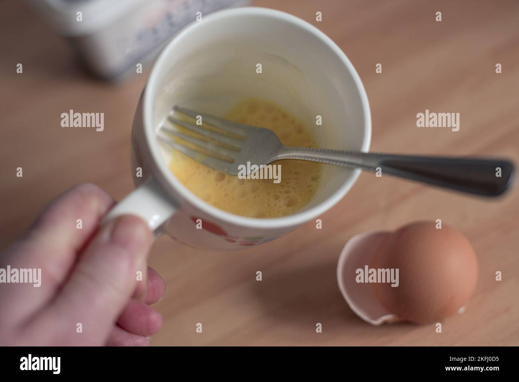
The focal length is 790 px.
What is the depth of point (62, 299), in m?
0.31
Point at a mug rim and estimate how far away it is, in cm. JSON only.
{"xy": [206, 206], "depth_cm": 30.6}
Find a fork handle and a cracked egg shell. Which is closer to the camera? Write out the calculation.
Fork handle: pixel (418, 167), depth ≈ 30.3 cm
Cracked egg shell: pixel (418, 278), depth ≈ 39.5 cm
Compare the depths: 30.3 < 39.5
Closer: fork handle
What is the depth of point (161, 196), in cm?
31.3
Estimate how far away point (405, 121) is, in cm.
47.8
